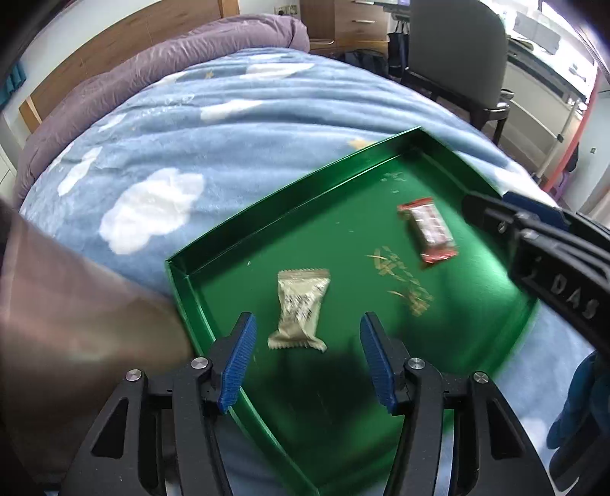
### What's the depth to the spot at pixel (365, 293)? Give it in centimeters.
17.2 centimeters.

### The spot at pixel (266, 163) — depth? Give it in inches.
9.3 inches.

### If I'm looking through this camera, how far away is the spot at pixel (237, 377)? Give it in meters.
0.084 meters.

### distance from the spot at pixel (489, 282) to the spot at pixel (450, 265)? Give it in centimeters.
4.5 centimeters.

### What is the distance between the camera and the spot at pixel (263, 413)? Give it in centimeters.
13.8 centimeters.

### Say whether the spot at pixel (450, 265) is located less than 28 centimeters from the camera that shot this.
Yes.

